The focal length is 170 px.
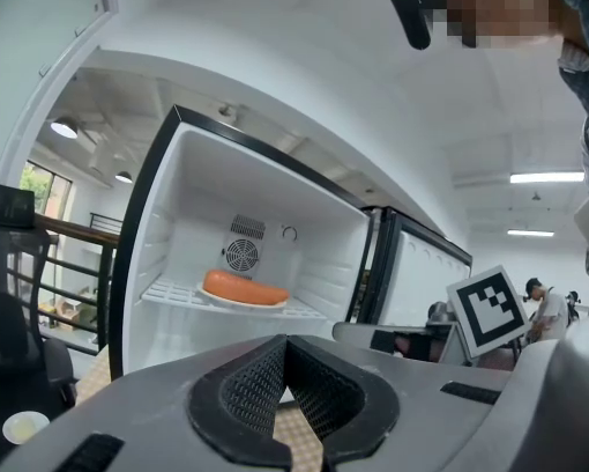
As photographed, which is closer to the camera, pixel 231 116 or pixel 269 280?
pixel 269 280

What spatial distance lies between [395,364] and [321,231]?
0.416 meters

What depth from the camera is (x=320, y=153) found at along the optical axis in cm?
330.9

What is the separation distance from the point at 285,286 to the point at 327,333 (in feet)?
0.619

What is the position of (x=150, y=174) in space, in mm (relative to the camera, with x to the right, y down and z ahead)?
(-169, -77, 166)

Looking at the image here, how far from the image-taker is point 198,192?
37.1cm

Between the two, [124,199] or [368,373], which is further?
[124,199]

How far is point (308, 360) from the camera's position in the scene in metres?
0.078

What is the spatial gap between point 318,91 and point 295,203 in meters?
1.503

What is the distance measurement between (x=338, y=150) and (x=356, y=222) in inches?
57.31

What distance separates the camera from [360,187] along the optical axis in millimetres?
3631

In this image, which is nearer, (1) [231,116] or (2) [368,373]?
(2) [368,373]

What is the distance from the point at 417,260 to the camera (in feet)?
1.157

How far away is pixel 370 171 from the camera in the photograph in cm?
176.9

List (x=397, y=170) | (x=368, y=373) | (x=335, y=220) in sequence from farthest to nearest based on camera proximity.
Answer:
(x=397, y=170) > (x=335, y=220) > (x=368, y=373)

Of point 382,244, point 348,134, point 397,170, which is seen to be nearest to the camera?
point 382,244

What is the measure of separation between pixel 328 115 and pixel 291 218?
1.334 m

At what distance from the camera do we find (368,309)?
1.011 ft

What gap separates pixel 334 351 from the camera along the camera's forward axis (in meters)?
0.082

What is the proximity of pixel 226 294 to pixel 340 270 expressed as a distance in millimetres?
244

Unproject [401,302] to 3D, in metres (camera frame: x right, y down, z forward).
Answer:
(0.229, 0.137, 0.328)

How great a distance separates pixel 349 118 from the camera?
145.5cm

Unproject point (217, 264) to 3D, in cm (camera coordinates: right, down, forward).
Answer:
(-18.8, 6.8, 40.0)
